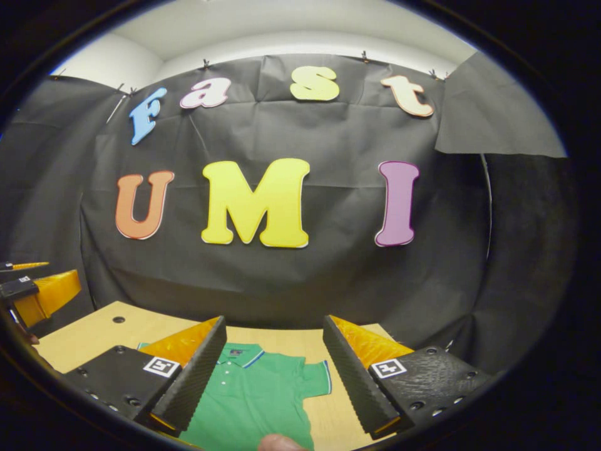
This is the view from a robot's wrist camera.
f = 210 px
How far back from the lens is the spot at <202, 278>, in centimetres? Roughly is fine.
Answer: 59
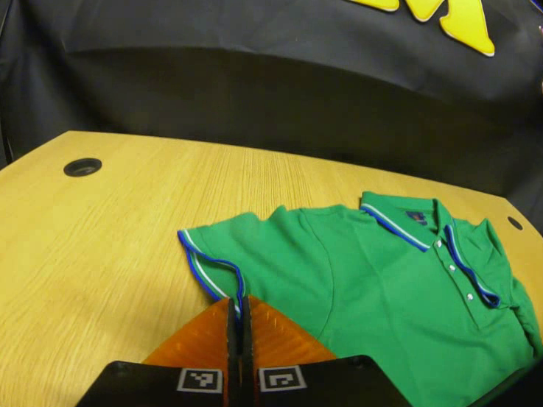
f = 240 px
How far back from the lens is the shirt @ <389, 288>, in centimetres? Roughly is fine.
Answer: 17
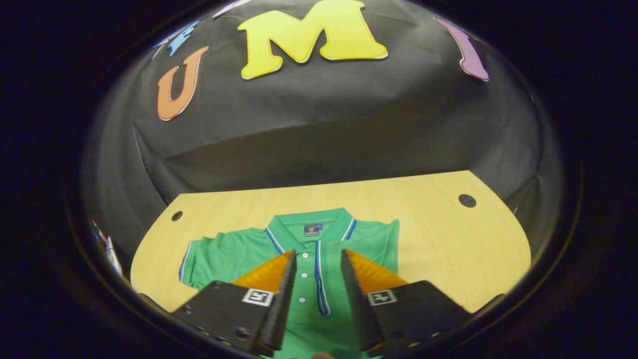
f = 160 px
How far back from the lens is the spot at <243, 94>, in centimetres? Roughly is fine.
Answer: 29
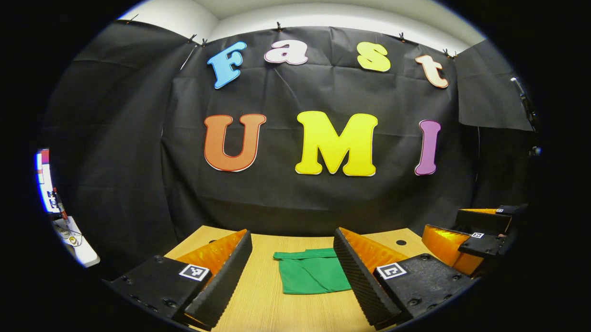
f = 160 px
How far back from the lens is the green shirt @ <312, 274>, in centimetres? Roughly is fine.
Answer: 36
